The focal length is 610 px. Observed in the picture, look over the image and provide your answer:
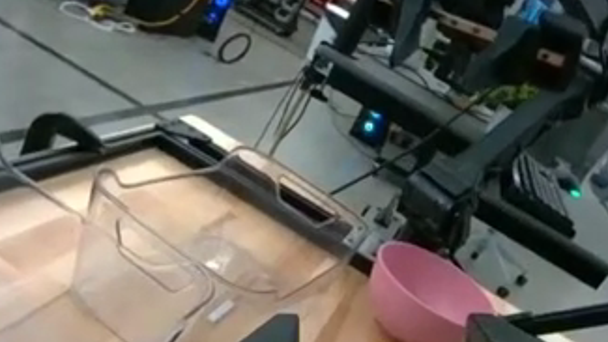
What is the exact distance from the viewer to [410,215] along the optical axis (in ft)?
2.462

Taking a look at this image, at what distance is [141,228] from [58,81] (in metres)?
2.966

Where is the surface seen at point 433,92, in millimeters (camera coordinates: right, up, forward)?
(282, 169, 1330)

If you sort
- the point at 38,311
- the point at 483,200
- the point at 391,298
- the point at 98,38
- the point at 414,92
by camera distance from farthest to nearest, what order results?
1. the point at 98,38
2. the point at 414,92
3. the point at 483,200
4. the point at 391,298
5. the point at 38,311

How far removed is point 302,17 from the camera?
18.800 ft

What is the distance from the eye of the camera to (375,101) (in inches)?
47.75

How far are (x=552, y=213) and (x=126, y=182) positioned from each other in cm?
82.6

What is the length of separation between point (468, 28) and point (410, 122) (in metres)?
0.680

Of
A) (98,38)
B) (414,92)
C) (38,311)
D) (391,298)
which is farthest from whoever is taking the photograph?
(98,38)

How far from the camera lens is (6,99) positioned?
2729mm

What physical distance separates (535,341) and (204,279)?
13.32 inches

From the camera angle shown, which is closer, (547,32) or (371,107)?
(547,32)

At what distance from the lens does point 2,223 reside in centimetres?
52.9

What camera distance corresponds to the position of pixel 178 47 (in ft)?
15.034

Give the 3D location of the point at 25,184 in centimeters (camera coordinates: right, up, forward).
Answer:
(-26.7, -1.4, 59.4)

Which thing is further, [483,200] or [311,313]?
[483,200]

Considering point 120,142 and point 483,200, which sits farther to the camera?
point 483,200

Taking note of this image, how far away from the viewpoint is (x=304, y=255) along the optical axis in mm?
731

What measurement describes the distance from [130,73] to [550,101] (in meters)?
3.194

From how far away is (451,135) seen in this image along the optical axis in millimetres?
1147

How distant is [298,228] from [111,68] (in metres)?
3.077

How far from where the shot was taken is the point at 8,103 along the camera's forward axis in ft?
8.865

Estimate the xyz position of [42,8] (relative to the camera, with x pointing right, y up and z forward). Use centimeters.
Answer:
(-163.3, 100.8, 397.6)
